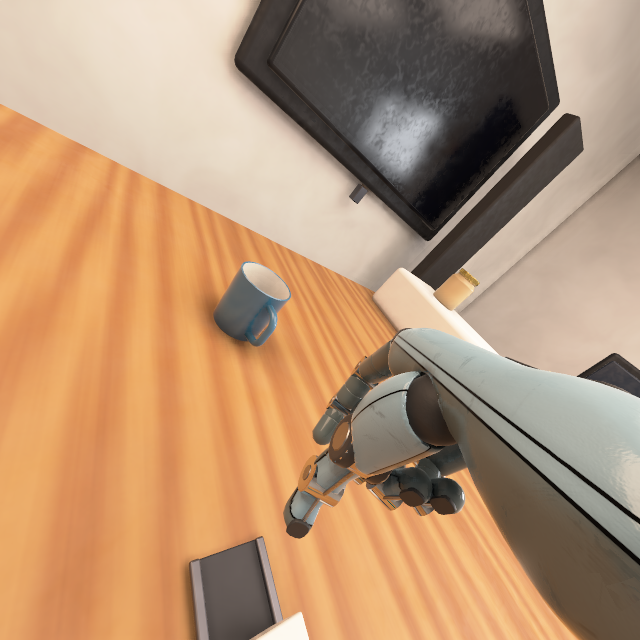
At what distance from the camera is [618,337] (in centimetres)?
219.5

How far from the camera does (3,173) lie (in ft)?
1.275

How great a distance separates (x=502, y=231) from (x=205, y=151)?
223.9 cm

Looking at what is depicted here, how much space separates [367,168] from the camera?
1.408m

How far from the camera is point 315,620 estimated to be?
247 mm

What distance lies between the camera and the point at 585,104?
1757mm

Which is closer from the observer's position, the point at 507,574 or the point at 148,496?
the point at 148,496

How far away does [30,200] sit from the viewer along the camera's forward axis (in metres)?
0.384

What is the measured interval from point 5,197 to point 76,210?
74 millimetres

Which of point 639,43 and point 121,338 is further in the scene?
point 639,43

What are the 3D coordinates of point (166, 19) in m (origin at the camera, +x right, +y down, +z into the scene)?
(-0.460, -0.900, 0.879)

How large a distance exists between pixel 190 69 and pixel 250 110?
222 mm

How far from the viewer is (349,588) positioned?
284 mm

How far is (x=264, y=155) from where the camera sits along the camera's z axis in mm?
1250

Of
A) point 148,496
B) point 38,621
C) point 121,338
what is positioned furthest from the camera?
point 121,338

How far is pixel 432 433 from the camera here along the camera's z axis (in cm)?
9.7

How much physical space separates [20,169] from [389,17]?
4.009 ft

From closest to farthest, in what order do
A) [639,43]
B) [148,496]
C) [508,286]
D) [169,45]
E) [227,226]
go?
[148,496] < [227,226] < [169,45] < [639,43] < [508,286]

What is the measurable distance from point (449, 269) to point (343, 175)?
867 mm

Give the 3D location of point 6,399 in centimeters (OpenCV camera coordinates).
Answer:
(-23.8, 6.0, 22.2)

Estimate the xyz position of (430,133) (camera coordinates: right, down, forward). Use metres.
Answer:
(0.521, -0.880, 1.384)

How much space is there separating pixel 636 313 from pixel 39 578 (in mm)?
3192
